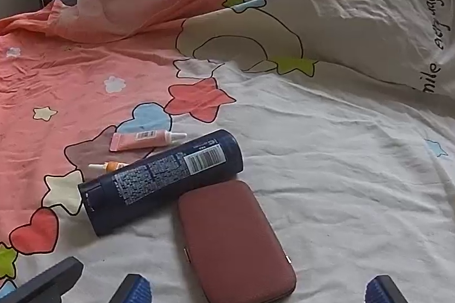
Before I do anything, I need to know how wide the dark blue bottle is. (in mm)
40 millimeters

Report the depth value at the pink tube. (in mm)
303 millimeters

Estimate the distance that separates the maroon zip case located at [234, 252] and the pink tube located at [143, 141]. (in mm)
150 millimeters

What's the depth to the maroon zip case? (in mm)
226 millimeters

